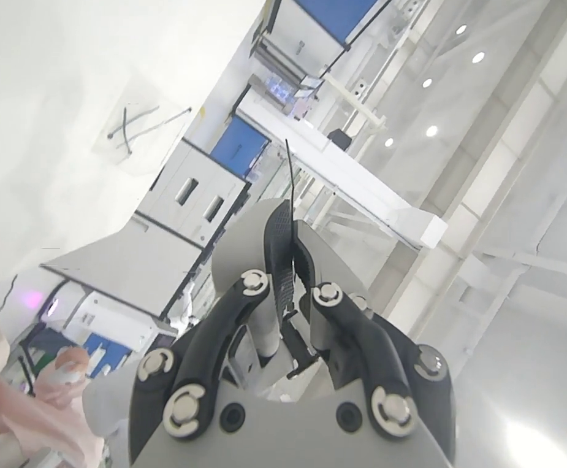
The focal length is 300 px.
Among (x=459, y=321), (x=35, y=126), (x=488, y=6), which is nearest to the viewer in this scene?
(x=35, y=126)

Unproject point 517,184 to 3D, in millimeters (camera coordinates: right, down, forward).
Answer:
(3089, -655, 3495)

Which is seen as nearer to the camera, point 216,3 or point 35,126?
point 35,126

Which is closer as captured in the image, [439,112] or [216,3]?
[216,3]

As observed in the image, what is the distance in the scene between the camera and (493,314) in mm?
3275

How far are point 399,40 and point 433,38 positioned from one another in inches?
30.98

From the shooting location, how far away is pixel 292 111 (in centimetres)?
361.3

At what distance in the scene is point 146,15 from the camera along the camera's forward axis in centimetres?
23.3

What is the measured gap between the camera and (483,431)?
3.019 meters

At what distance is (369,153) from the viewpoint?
16.839ft

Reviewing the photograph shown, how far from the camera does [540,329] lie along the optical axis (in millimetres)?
2911

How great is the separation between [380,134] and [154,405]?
5702 mm

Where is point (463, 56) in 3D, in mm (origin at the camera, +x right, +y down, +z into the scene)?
(3006, -2960, 4332)

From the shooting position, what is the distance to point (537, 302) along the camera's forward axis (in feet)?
9.846

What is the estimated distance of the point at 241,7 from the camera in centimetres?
43.8

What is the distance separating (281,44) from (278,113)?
2.610 ft

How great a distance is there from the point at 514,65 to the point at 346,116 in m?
2.449
